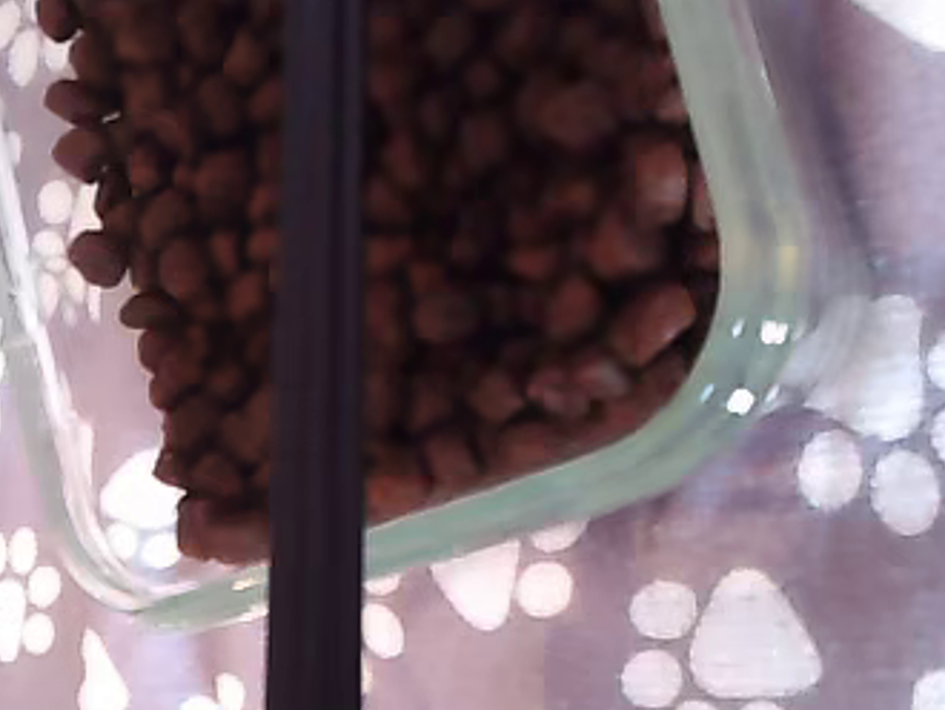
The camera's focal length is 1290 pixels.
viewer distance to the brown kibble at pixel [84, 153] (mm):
207
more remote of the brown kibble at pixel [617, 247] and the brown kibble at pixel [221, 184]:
brown kibble at pixel [221, 184]
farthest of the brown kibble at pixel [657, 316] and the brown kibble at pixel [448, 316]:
brown kibble at pixel [448, 316]
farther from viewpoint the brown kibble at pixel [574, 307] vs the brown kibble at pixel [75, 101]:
brown kibble at pixel [75, 101]
